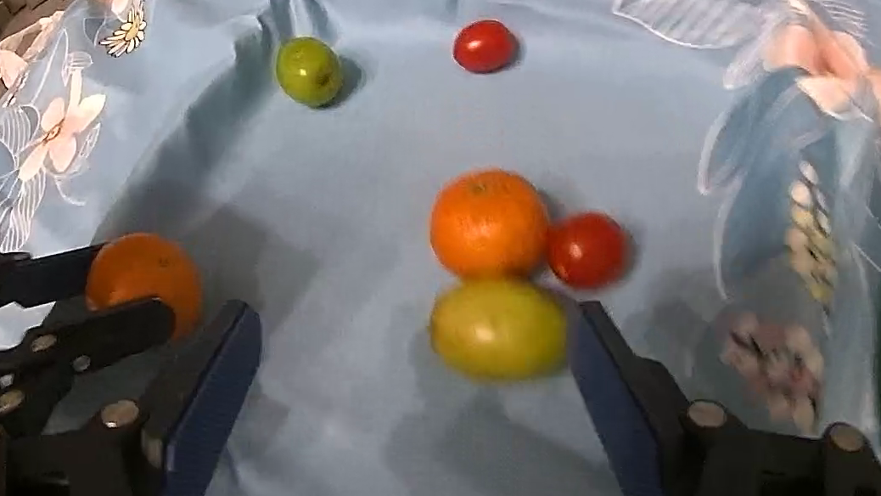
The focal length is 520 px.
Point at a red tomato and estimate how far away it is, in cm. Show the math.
Position in the image: (588, 246)
Edges: (588, 212), (588, 287)
Size in pixels = 287 − 212 = 75 px
Physical size ≈ 2.5 cm
Depth = focal length × physical size / size in pixels = 520 × 2.5 / 75 = 17.3 cm
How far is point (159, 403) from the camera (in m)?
0.074
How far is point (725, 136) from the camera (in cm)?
20.1
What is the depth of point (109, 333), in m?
0.136
